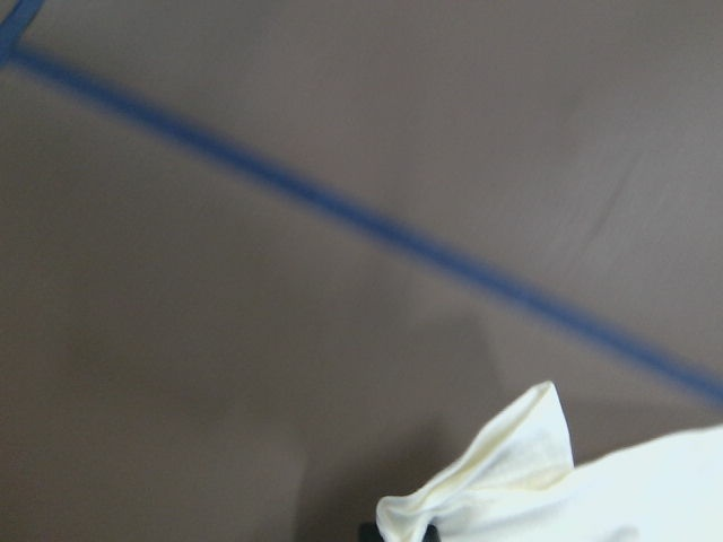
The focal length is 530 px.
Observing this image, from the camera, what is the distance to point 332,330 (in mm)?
207

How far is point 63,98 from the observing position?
0.686 ft

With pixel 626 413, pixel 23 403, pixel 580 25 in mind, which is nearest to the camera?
pixel 23 403

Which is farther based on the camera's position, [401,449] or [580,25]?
[580,25]

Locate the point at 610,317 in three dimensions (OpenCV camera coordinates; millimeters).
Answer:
(107, 19, 225)

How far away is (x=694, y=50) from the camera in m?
0.262

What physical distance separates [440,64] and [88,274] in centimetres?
17.0

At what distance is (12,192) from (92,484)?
0.372 feet

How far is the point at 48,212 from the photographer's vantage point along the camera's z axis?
200 millimetres

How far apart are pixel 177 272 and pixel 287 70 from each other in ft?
0.317

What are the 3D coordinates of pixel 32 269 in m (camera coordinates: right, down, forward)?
(-0.123, -0.002, 0.195)

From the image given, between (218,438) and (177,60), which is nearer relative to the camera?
(218,438)

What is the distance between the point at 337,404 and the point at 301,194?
0.085 metres

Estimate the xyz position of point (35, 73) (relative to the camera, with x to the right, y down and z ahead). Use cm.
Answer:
(-13.1, -8.0, 21.0)

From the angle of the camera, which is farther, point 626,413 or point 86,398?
point 626,413

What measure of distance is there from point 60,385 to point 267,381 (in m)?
0.074

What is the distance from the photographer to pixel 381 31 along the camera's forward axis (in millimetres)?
233

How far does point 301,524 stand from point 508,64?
0.214 metres

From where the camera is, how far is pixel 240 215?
0.209m

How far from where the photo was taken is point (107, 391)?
191mm

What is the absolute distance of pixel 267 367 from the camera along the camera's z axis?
0.201 m

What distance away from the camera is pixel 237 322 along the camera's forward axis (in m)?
0.202

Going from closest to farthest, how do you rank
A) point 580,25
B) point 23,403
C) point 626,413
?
point 23,403 → point 626,413 → point 580,25
